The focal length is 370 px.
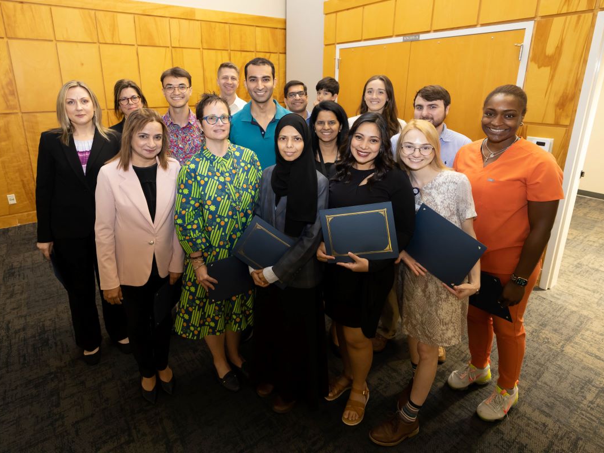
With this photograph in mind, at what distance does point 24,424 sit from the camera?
2.09m

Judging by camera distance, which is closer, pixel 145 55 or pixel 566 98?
pixel 566 98

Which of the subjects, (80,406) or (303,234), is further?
(80,406)

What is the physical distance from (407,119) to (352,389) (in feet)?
12.0

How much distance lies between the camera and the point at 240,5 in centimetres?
624

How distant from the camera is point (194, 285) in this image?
6.92 feet

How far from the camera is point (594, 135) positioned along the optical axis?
6449 mm

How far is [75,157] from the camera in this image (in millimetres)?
2231

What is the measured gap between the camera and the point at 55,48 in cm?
485

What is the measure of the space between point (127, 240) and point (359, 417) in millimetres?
1631

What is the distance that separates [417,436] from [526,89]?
10.2 feet

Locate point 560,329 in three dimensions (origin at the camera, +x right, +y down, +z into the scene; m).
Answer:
(2.12, 0.84, 3.05)

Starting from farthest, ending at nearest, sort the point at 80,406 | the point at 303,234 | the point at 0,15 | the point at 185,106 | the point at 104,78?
the point at 104,78 → the point at 0,15 → the point at 185,106 → the point at 80,406 → the point at 303,234

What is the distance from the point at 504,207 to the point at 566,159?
2.03 meters

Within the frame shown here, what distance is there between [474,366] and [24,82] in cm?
598

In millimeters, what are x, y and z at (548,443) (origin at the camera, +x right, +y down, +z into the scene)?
(1347, 1186, 2029)

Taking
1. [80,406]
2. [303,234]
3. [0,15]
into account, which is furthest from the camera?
[0,15]

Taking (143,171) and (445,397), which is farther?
(445,397)

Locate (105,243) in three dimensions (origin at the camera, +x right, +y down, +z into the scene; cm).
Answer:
(-105, 9, 195)

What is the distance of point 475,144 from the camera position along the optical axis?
2.02m

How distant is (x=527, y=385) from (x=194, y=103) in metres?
5.89

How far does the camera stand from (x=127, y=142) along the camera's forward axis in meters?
1.89

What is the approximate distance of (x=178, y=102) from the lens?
296cm
